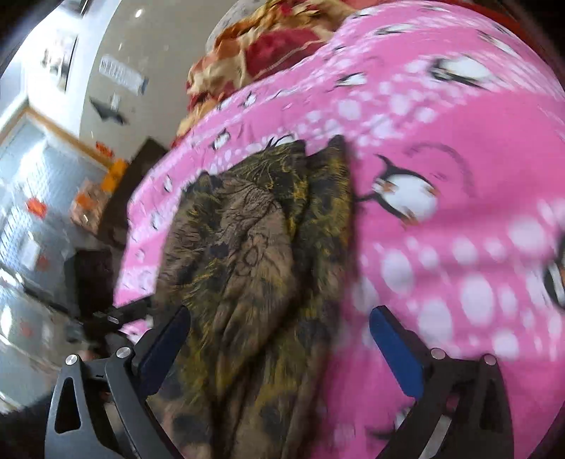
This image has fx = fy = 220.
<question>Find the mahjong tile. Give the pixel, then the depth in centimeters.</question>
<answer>The camera can't see the mahjong tile from here.</answer>
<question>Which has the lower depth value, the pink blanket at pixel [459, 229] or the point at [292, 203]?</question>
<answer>The pink blanket at pixel [459, 229].</answer>
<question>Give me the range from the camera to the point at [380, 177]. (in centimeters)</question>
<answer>12.4 cm.</answer>
